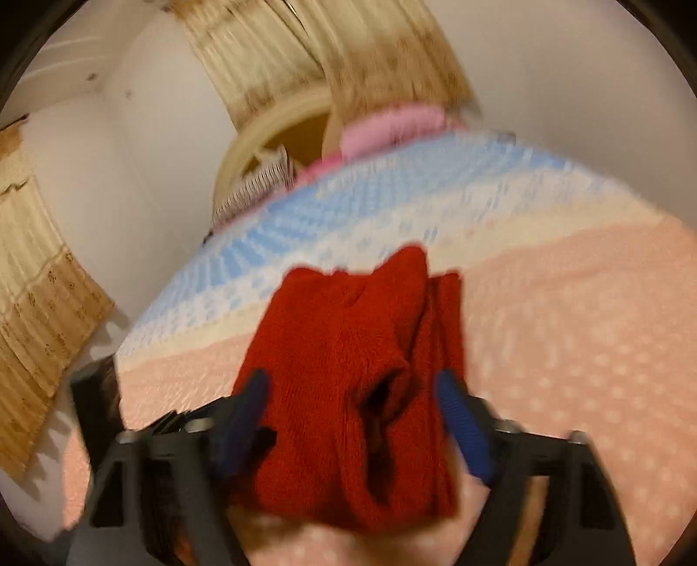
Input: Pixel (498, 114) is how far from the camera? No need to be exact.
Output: 1.26 meters
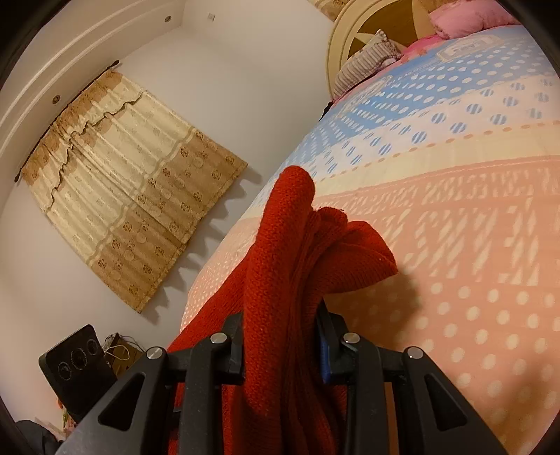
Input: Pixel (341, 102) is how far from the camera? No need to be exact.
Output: 1.09 meters
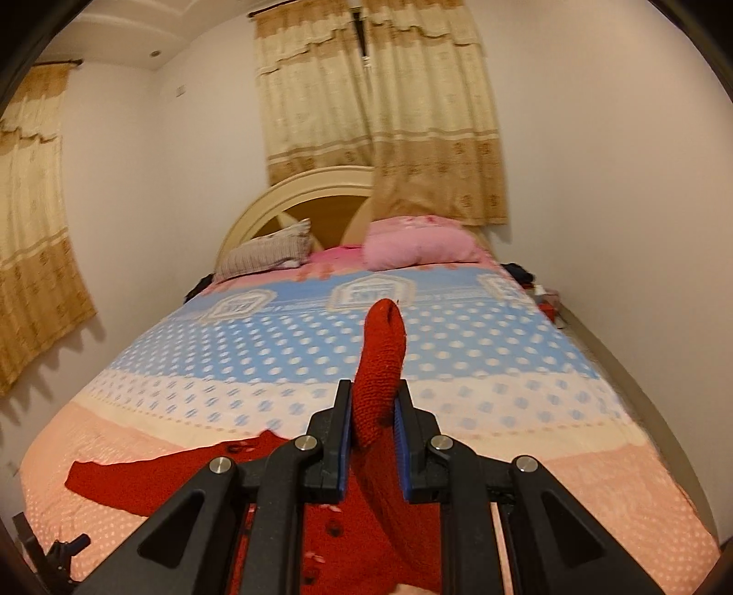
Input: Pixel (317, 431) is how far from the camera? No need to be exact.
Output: 0.09 meters
